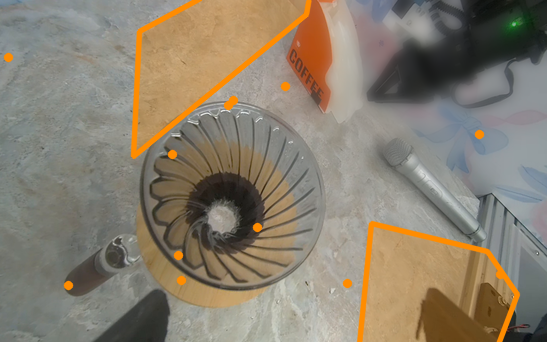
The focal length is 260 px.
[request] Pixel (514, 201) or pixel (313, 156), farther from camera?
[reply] pixel (514, 201)
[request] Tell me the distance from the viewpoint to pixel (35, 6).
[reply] 35.1 centimetres
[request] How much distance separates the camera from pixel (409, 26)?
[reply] 34.1 centimetres
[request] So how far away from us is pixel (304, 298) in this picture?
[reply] 32.6 centimetres
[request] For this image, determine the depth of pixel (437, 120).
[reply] 53.5 centimetres
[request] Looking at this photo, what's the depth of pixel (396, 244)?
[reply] 40.6 centimetres
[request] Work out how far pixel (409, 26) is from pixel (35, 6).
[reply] 49.5 centimetres
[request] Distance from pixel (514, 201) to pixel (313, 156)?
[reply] 59.7 centimetres
